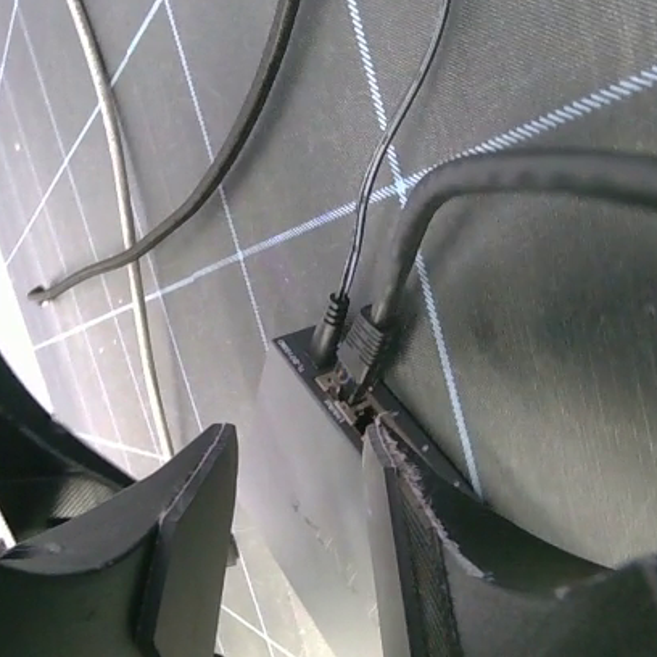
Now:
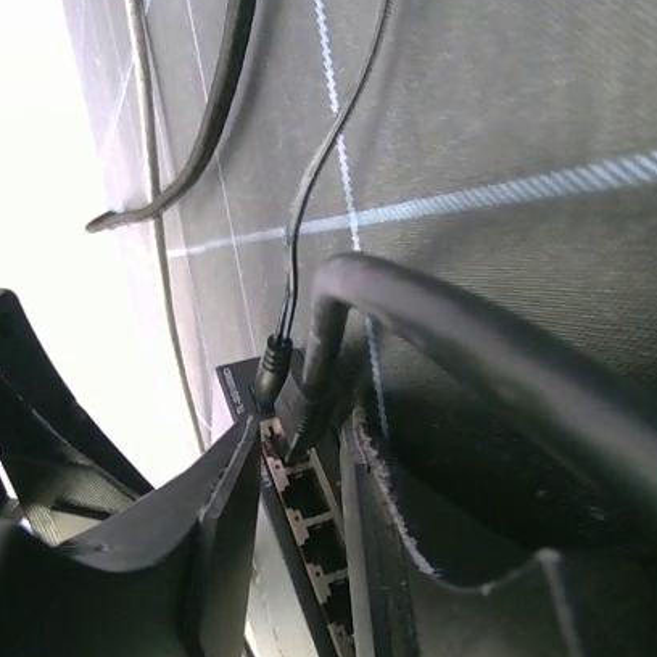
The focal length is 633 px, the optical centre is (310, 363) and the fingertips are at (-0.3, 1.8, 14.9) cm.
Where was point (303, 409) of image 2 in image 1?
[374, 342]
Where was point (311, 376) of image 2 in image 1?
[385, 306]
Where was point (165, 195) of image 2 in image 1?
[156, 232]
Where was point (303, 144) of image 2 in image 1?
[340, 143]
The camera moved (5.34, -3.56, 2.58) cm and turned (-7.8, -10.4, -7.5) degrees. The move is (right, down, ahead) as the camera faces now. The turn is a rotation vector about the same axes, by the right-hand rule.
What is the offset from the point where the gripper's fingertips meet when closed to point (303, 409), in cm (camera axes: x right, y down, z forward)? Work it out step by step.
Match in image 1: (374, 342)
Lens distortion: small
Corrected for the turn = (374, 342) rotated by (7.8, 10.4, 7.5) degrees = (503, 269)
Shift in x = 503 - 303 = 200 px
Pixels from centre = 503 - 310 = 193 px
Depth = (focal length · move right - pixels from centre · move ahead) / shift = (633 · 5.34 - 193 · 2.58) / 200 = (3380.22 - 497.94) / 200 = 2882.28 / 200 = 14.4 cm
Right of the camera = (x - centre x) · depth / focal length = (303 - 310) · 14.4 / 633 = -0.2 cm
Down from the camera = (y - centre y) · depth / focal length = (409 - 363) · 14.4 / 633 = 1.0 cm
Offset = (right, down, depth) - fingertips = (-0.2, 1.0, 14.4) - (-0.3, 1.8, 14.9) = (0.1, -0.8, -0.5) cm
Is that point where the fingertips would close? yes
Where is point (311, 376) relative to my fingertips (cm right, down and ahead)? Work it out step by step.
Match in image 1: (385, 306)
Lens distortion: small
Corrected for the turn = (385, 306) rotated by (7.8, 10.4, 7.5) degrees = (521, 232)
Shift in x = 521 - 311 = 210 px
Pixels from centre = 521 - 310 = 211 px
Depth = (focal length · move right - pixels from centre · move ahead) / shift = (633 · 5.34 - 211 · 2.58) / 210 = (3380.22 - 544.38) / 210 = 2835.84 / 210 = 13.5 cm
Right of the camera = (x - centre x) · depth / focal length = (311 - 310) · 13.5 / 633 = 0.0 cm
Down from the camera = (y - centre y) · depth / focal length = (376 - 363) · 13.5 / 633 = 0.3 cm
Offset = (right, down, depth) - fingertips = (0.0, 0.3, 13.5) - (-0.3, 1.8, 14.9) = (0.3, -1.5, -1.4) cm
Is that point where the fingertips would close? no
